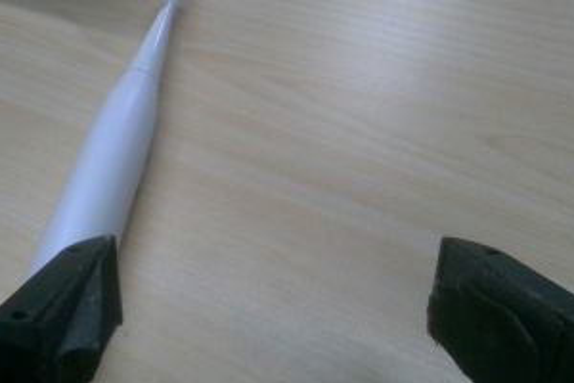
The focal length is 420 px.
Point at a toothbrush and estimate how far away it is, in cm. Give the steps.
Pixel: (104, 167)
Edges: (89, 133), (145, 158)
Size in pixels = sqrt((145 - 89)^2 + (158 - 133)^2) = 61 px
Real size: about 2.3 cm
Depth = focal length * real size / size in pixels = 420 * 2.3 / 61 = 15.8 cm
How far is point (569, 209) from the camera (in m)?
0.153
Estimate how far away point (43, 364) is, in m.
0.063
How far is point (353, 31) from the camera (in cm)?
21.1
